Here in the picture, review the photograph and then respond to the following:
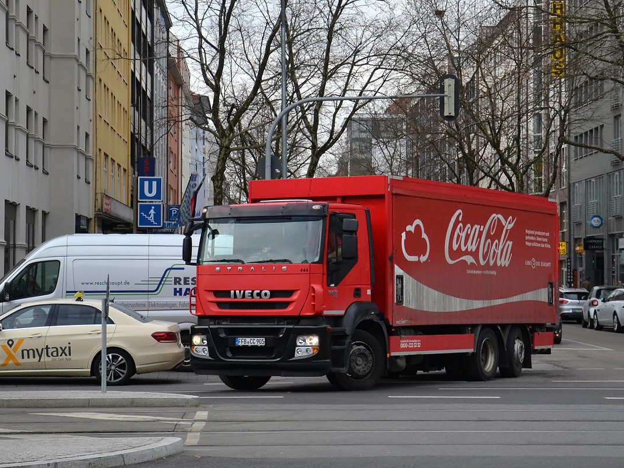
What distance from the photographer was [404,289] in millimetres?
16327

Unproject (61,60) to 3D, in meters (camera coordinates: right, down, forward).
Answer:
(-8.98, -6.24, 39.75)

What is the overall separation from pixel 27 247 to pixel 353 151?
23.5 metres

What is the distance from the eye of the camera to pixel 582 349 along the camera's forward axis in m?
28.3

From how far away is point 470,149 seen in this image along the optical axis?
1792 inches

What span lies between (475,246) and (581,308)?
2924cm

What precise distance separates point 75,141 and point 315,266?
2662 centimetres

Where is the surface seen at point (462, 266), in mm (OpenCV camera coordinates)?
(2434, 530, 17844)

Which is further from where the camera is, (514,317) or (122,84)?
(122,84)

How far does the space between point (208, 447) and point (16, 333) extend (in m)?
8.28

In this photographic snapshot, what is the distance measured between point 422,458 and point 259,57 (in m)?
28.5

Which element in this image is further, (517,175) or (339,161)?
(339,161)

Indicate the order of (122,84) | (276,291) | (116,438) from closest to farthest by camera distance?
(116,438)
(276,291)
(122,84)

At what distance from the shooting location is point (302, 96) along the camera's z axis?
1558 inches

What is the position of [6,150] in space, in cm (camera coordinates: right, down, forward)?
(-897, -246, 3262)

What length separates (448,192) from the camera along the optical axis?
690 inches

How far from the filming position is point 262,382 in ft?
55.6

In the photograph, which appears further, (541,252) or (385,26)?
(385,26)

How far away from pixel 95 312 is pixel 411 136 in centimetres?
3506

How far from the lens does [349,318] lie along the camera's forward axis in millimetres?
15330

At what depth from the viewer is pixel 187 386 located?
17497 mm

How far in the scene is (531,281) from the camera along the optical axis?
64.9 feet

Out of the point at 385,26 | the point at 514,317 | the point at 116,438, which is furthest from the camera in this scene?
the point at 385,26
